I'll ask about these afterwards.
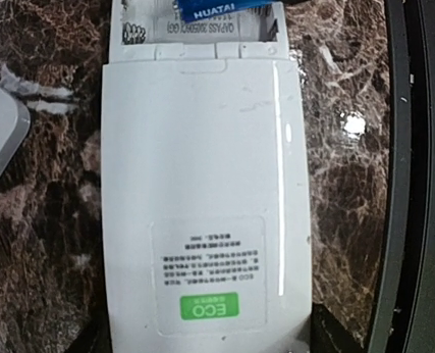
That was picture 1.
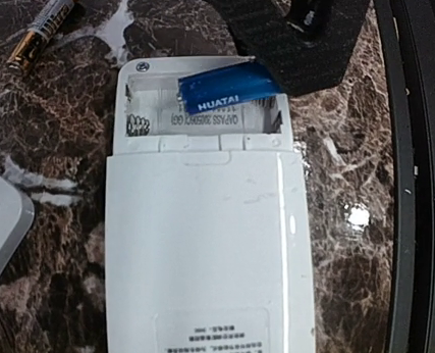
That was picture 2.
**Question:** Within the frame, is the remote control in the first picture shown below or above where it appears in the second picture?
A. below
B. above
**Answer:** B

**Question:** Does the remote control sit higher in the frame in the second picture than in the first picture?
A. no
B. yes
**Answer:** A

